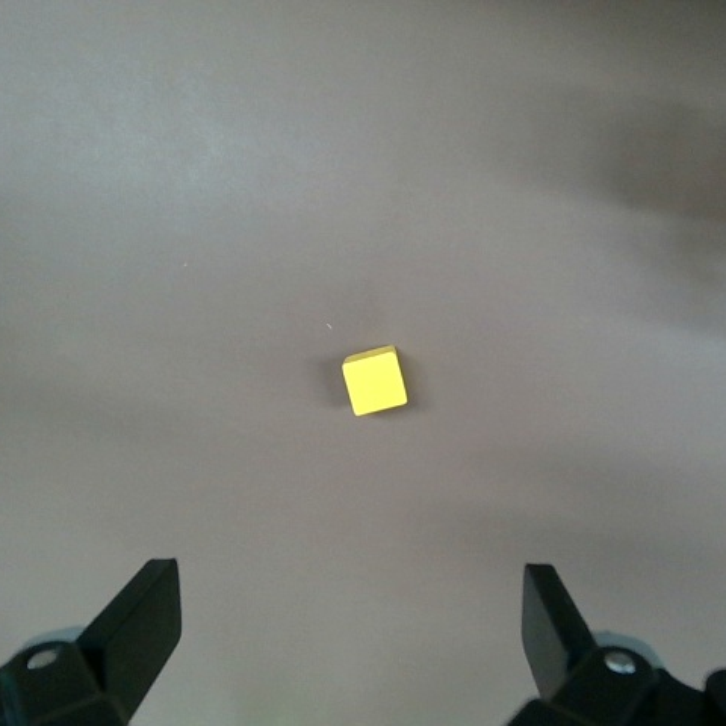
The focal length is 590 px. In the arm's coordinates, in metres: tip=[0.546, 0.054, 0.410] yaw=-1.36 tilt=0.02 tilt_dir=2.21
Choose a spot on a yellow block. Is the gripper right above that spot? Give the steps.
Yellow block: at (374, 383)
Going straight down, the gripper lands at: (388, 380)
Offset right in the picture ≈ -0.013 m
Offset up in the picture ≈ -0.002 m
Picture right, in the arm's axes = (cos(yaw), sin(yaw)) = (cos(-1.36), sin(-1.36)) = (0.209, -0.978)
Picture up, in the arm's axes = (-sin(yaw), cos(yaw)) = (0.978, 0.209)
Move = offset right · picture right + offset up · picture up = -0.013 · (0.209, -0.978) + (-0.002) · (0.978, 0.209) = (-0.005, 0.012) m
Target = tip + move = (0.546, 0.054) + (-0.005, 0.012) = (0.541, 0.066) m
Length of the move = √((-0.005)² + 0.012²) = 0.013 m
Lined up (within 0.02 m)? 0.013 < 0.02, so yes
